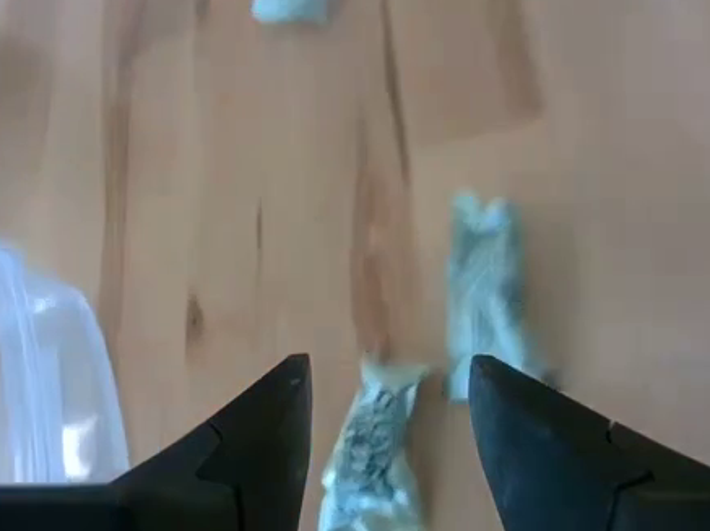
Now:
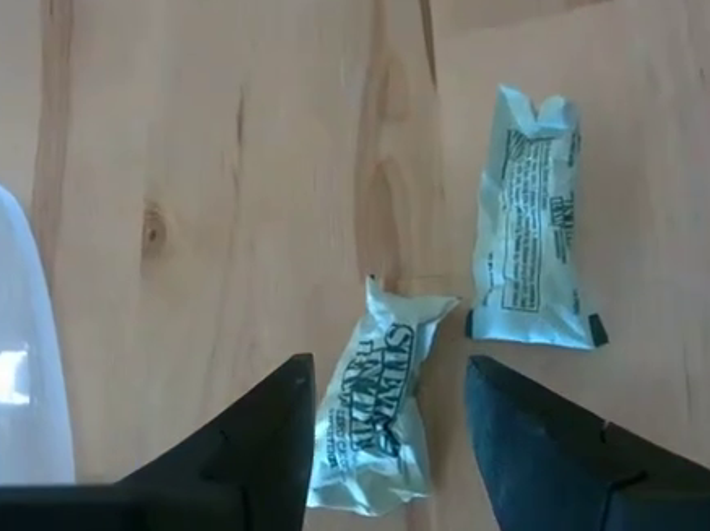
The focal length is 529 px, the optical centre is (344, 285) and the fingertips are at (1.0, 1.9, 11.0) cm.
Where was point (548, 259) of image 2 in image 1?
[500, 330]
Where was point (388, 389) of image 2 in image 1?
[380, 444]
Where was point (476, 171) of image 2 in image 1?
[443, 260]
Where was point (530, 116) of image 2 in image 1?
[478, 217]
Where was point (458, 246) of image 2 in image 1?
[433, 322]
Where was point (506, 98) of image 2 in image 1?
[461, 204]
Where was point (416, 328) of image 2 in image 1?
[398, 393]
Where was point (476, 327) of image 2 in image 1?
[451, 389]
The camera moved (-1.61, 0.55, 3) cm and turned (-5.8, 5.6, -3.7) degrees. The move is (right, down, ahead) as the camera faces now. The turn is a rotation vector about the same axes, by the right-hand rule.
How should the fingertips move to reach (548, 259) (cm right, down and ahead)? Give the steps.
Same point in image 1: (500, 330)
Lens distortion: small
Without the rotation = (500, 330) rotated by (5.8, -5.6, 3.7) degrees = (443, 284)
Shift in x = 443 − 548 = -105 px
Pixels from centre = 443 − 344 = 99 px
Depth = (focal length × move right − pixels from centre × move ahead) ÷ shift = (529 × (-1.61) − 99 × 3) ÷ (-105) = (-851.69 − 297) ÷ (-105) = -1148.69 ÷ (-105) = 10.9 cm
Right of the camera = (x − centre x) × depth ÷ focal length = (548 − 344) × 10.9 ÷ 529 = 4.2 cm
Down from the camera = (y − centre y) × depth ÷ focal length = (259 − 285) × 10.9 ÷ 529 = -0.5 cm
From the fingertips = (right, down, depth) − fingertips = (4.2, -0.5, 10.9) − (1.0, 1.9, 11.0) = (3.2, -2.4, -0.1) cm
Between the fingers? no
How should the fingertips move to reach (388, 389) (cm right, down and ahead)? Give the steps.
Same point in image 1: (380, 444)
Lens distortion: small
Without the rotation = (380, 444) rotated by (5.8, -5.6, 3.7) degrees = (320, 387)
Shift in x = 320 − 388 = -68 px
Pixels from centre = 320 − 344 = -24 px
Depth = (focal length × move right − pixels from centre × move ahead) ÷ shift = (529 × (-1.61) − (-24) × 3) ÷ (-68) = (-851.69 − (-72)) ÷ (-68) = -779.69 ÷ (-68) = 11.5 cm
Right of the camera = (x − centre x) × depth ÷ focal length = (388 − 344) × 11.5 ÷ 529 = 1.0 cm
Down from the camera = (y − centre y) × depth ÷ focal length = (389 − 285) × 11.5 ÷ 529 = 2.3 cm
From the fingertips = (right, down, depth) − fingertips = (1.0, 2.3, 11.5) − (1.0, 1.9, 11.0) = (0.0, 0.4, 0.5) cm
Between the fingers? yes
